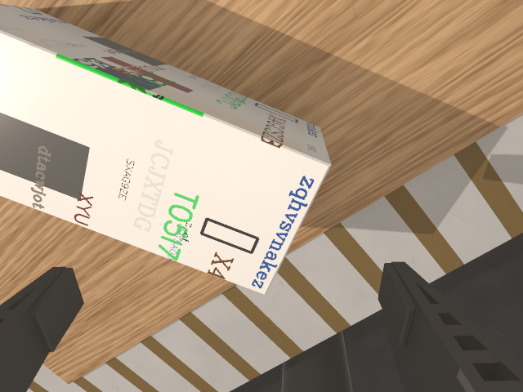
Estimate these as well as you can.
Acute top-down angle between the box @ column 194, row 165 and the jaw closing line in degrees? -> 22°.
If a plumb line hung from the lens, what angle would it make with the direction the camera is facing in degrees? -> 24°.
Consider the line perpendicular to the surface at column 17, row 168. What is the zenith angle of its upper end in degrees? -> 0°.
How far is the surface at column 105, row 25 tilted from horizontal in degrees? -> 0°.
